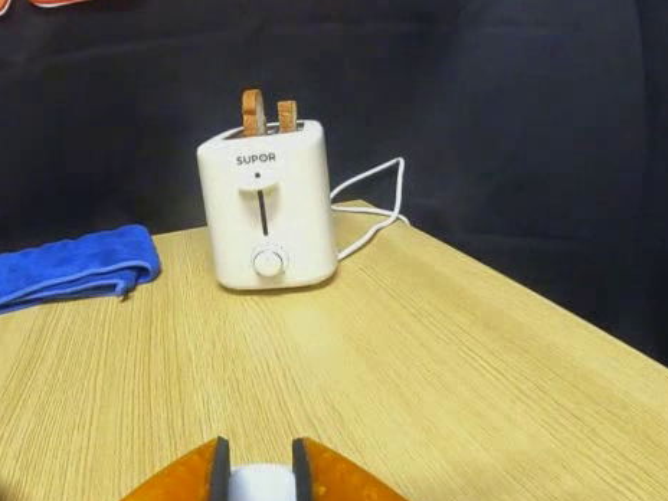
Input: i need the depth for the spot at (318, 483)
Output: around 4.4 in
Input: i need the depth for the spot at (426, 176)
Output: around 29.4 in
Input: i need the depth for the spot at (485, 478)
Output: around 8.0 in
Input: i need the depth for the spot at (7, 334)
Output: around 14.7 in
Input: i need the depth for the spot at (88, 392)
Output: around 11.5 in
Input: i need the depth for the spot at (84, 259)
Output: around 19.6 in
